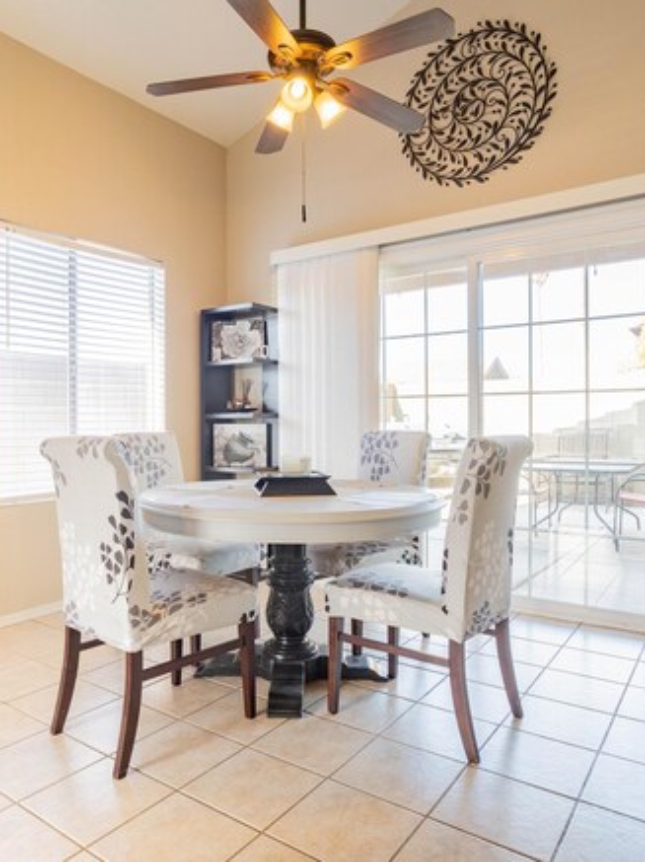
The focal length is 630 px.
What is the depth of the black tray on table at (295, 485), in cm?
225.2
